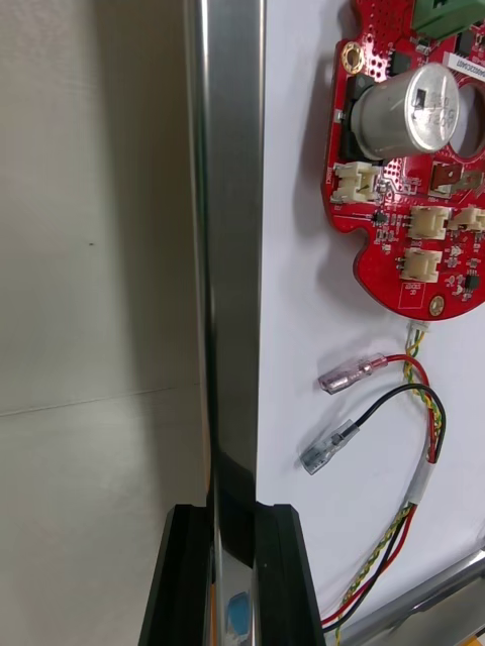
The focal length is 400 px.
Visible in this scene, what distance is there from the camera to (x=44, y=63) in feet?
0.255

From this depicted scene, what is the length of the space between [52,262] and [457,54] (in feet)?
0.413

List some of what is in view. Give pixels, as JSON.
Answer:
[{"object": "metal tray", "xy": [228, 202]}]

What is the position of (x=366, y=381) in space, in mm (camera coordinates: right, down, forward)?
(52, 23, 155)

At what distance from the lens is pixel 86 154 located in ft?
0.284

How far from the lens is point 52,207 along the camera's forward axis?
0.088m

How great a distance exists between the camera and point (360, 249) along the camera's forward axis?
0.408 feet

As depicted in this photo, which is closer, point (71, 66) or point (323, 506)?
point (71, 66)

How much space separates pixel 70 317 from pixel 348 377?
0.313ft

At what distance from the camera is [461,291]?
14.2cm

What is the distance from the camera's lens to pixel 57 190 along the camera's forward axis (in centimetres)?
8.7

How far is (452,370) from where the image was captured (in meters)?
0.175

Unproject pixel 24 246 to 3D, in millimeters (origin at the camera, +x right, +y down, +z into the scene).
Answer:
(-47, -17, 88)

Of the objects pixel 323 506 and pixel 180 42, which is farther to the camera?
pixel 323 506

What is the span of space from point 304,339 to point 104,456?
0.073 meters

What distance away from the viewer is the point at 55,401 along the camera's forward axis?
106 millimetres

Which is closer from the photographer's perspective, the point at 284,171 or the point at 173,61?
the point at 173,61
